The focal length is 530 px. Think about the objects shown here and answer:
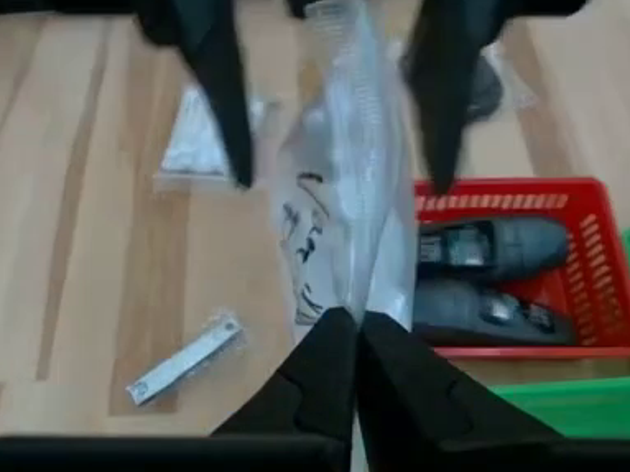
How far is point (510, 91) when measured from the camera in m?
0.446

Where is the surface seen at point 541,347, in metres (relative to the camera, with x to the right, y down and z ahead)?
(0.121, 0.060, 0.285)

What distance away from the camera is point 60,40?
50.6 centimetres

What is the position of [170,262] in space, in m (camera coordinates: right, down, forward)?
(-0.106, 0.019, 0.387)

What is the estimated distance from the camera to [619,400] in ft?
0.937

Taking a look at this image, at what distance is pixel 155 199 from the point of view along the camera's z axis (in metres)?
0.413

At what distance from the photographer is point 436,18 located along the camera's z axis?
135 millimetres

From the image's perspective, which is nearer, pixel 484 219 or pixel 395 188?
pixel 395 188

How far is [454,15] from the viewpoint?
0.130m

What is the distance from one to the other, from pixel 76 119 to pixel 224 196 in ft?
0.528

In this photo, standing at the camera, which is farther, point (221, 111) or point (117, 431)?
point (117, 431)

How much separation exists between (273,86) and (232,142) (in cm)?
35.7

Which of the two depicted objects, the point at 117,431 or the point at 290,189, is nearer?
the point at 290,189

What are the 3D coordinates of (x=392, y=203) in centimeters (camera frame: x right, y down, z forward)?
(2.0, -0.9, 13.9)

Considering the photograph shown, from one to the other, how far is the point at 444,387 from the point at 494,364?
290 millimetres

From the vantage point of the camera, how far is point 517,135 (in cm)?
42.4

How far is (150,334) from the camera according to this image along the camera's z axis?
1.183 ft

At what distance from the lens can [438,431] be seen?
0.060m

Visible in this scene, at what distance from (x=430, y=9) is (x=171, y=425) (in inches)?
11.33

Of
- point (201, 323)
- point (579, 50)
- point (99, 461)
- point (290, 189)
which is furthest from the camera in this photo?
point (579, 50)

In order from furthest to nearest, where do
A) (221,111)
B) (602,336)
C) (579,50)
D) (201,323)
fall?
(579,50) > (201,323) > (602,336) > (221,111)

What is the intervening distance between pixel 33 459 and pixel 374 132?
121 millimetres

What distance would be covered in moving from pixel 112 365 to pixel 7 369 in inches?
2.88
